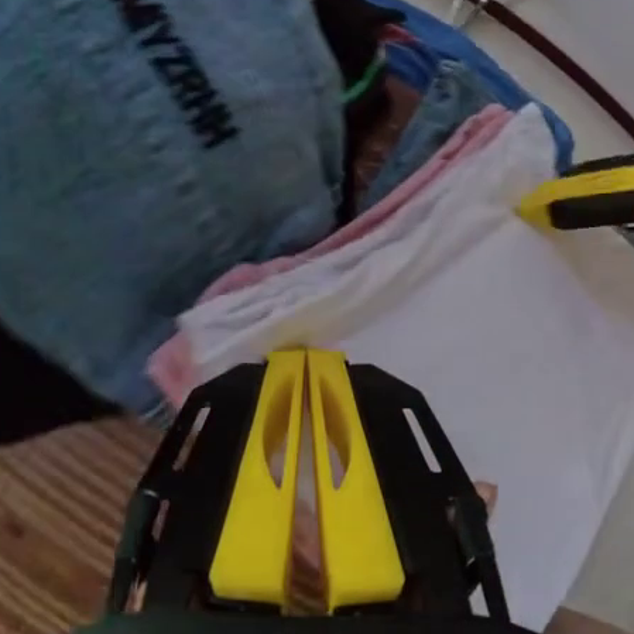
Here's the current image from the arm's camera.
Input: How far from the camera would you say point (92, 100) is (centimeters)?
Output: 15.0 cm
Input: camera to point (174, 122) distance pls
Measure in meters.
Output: 0.174 m
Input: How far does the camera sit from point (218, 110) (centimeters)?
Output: 18.3 cm
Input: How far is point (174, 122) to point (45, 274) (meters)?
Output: 0.099 m
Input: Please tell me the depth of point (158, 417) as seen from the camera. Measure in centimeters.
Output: 23.1 cm
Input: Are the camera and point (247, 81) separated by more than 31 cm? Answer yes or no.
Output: No
